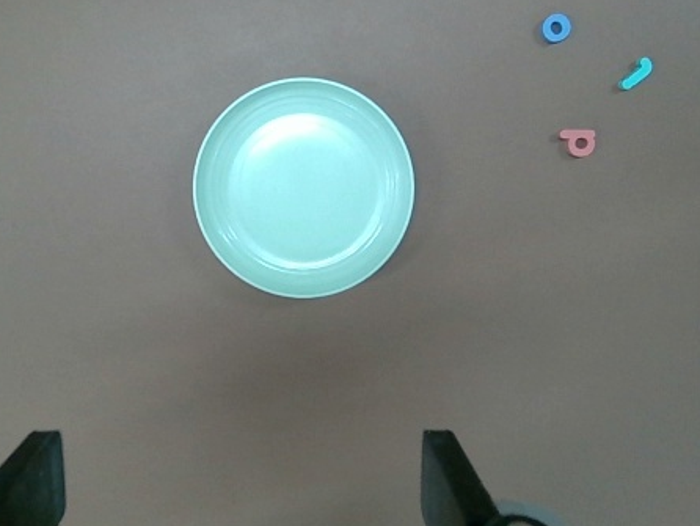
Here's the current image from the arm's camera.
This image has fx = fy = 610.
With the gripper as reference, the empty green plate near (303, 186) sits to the right.
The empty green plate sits 56.2 centimetres from the camera.
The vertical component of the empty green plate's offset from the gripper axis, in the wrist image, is 5.3 centimetres up.
